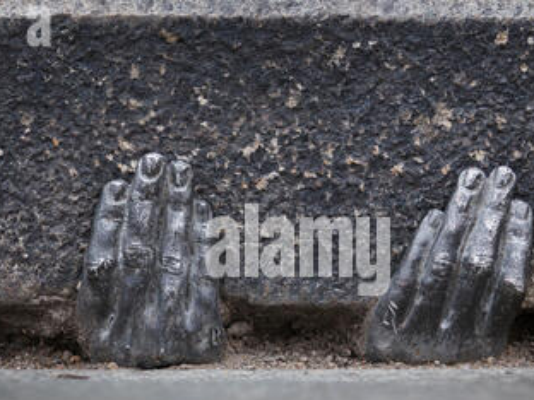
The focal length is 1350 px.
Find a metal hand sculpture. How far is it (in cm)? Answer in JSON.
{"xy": [149, 272], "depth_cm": 77.6}
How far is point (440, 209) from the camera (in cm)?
81.2
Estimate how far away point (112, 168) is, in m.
0.804
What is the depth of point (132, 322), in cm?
78.1
